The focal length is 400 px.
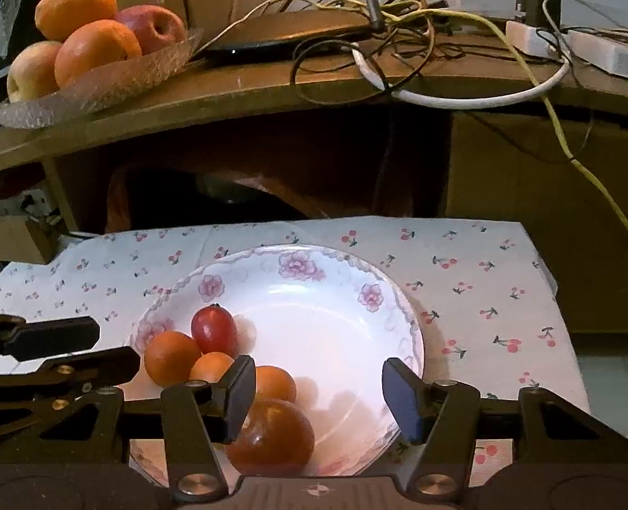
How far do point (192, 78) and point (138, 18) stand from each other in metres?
0.087

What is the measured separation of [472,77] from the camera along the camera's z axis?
0.262 metres

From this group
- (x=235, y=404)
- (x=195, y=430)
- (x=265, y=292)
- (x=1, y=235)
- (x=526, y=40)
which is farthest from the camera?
(x=1, y=235)

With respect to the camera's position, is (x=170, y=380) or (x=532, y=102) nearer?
(x=170, y=380)

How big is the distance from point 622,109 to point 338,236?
10.57 inches

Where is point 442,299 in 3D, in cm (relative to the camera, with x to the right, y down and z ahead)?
(8.7, 3.0, 26.4)

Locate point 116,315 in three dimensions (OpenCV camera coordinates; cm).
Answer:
(-16.2, 4.9, 30.1)

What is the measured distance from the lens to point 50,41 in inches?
11.99

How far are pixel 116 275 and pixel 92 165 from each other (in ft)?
0.511

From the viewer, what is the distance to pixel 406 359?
202mm

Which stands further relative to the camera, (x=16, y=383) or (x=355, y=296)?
(x=355, y=296)

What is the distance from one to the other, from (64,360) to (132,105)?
0.247 metres

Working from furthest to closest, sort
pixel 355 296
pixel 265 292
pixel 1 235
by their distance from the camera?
pixel 1 235
pixel 265 292
pixel 355 296

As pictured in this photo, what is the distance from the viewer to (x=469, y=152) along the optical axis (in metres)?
0.299

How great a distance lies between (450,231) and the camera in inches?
12.43

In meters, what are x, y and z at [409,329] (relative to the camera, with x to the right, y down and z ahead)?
(0.051, 0.040, 0.212)

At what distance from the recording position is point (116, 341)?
27.9cm

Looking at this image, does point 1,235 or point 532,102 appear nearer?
point 532,102

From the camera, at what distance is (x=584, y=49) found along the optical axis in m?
0.339

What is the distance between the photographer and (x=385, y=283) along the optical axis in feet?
0.781

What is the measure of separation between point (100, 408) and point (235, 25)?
18.14 inches

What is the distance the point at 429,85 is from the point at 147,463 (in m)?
0.297

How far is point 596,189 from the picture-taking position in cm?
27.6
